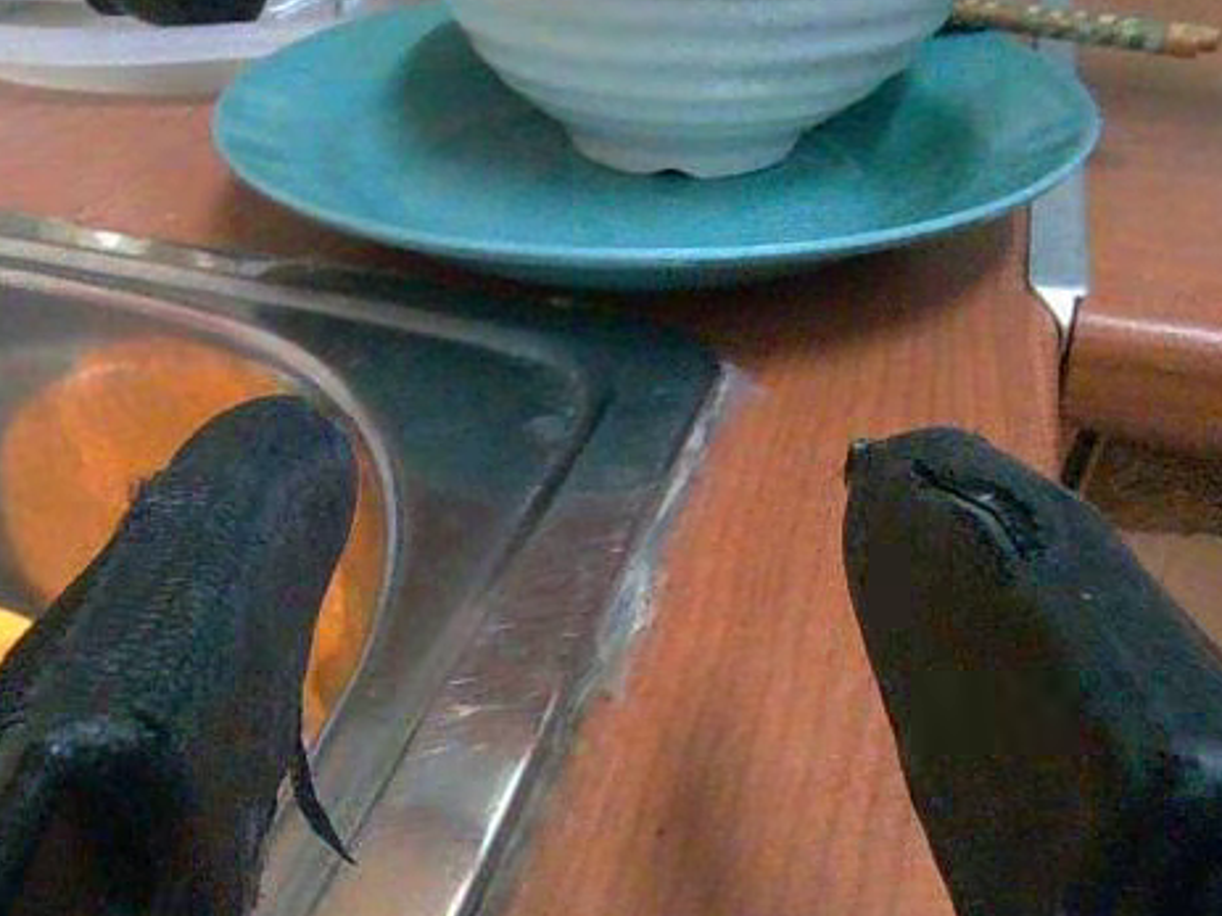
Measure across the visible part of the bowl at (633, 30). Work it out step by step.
Real size ≈ 12.1 cm
Opposite edges: (465, 30), (935, 30)
Size in the image = 935 − 465 = 470 px
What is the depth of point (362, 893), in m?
0.134
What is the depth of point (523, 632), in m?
0.169
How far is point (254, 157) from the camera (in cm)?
28.2
